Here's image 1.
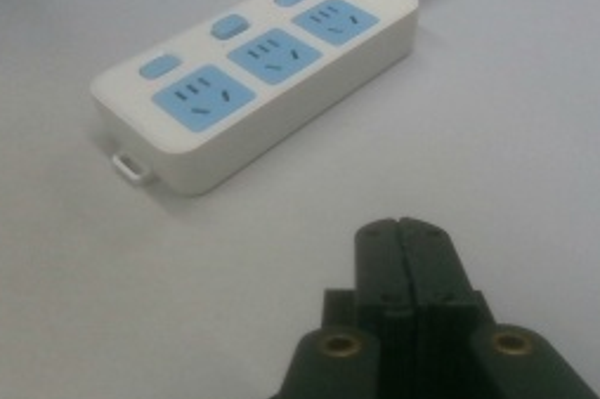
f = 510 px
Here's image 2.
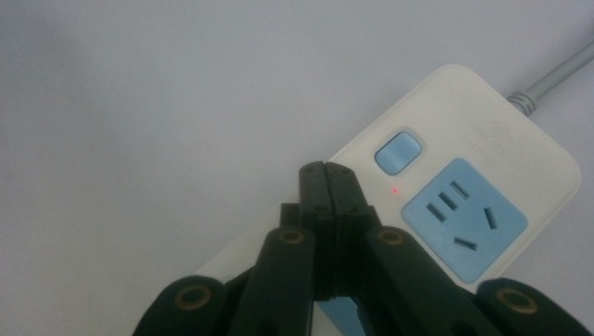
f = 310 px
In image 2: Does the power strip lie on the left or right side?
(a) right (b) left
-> a
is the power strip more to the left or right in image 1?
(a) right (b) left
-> b
